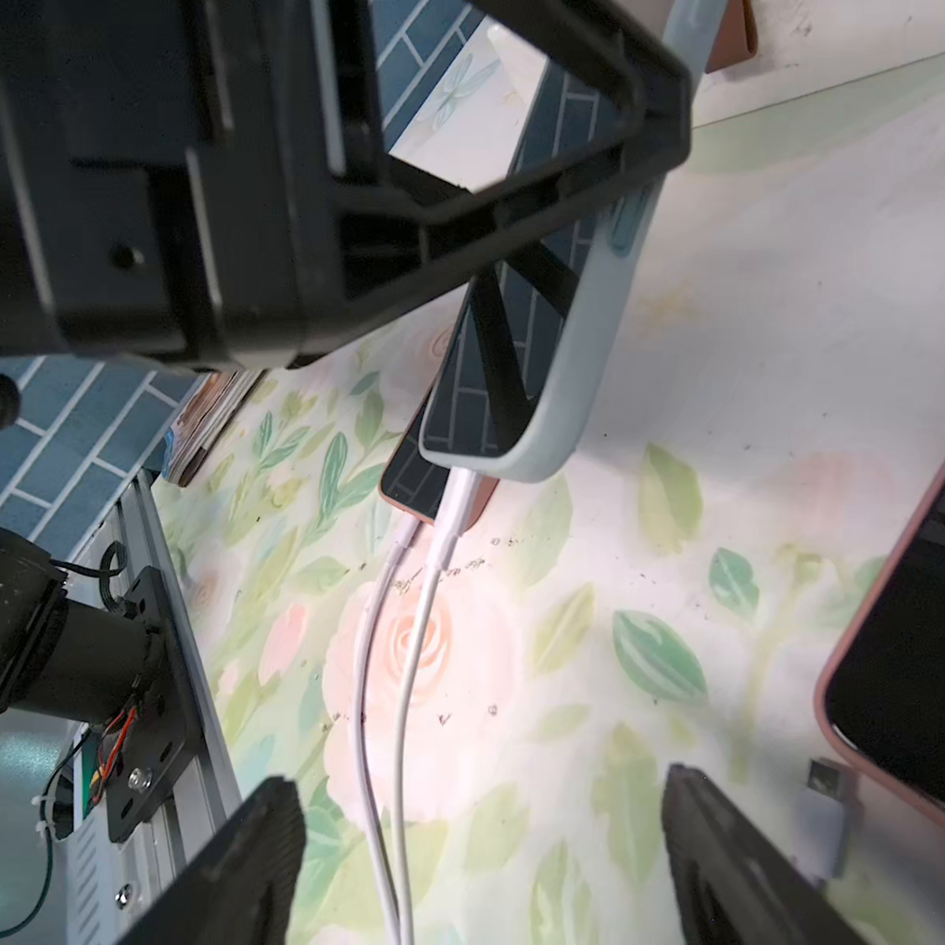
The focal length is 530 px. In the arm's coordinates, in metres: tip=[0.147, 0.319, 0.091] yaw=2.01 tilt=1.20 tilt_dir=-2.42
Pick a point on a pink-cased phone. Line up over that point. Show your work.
Pink-cased phone: at (851, 756)
Spot straight below the gripper: (648, 841)
Error right in the image ≈ 0.055 m
Error up in the image ≈ 0.013 m
Image right, in the arm's axes = (cos(yaw), sin(yaw)) = (cos(2.01), sin(2.01)) = (-0.425, 0.905)
Image up, in the arm's axes = (-sin(yaw), cos(yaw)) = (-0.905, -0.425)
Move = error right × image right + error up × image up = 0.055 × (-0.425, 0.905) + 0.013 × (-0.905, -0.425) = (-0.035, 0.044) m
Target = tip + move = (0.147, 0.319) + (-0.035, 0.044) = (0.112, 0.363) m
Length of the move = √((-0.035)² + 0.044²) = 0.056 m
Lined up before moving (within 0.02 m)? 0.056 ≥ 0.02, so no
